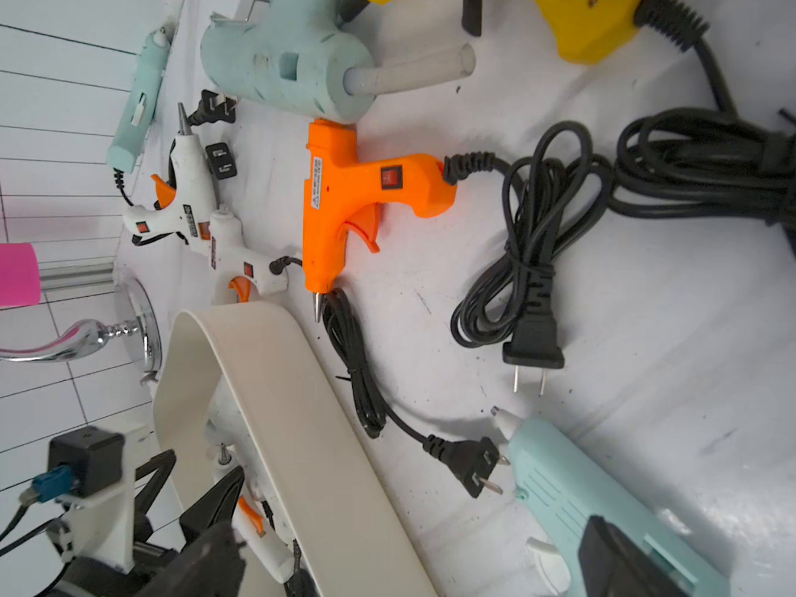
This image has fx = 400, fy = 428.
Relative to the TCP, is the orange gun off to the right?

No

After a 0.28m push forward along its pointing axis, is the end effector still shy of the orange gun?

No

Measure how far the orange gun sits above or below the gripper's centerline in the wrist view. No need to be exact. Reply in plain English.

In the wrist view, the vertical jog that puts the tool tip in line with the orange gun is 0.05m up.

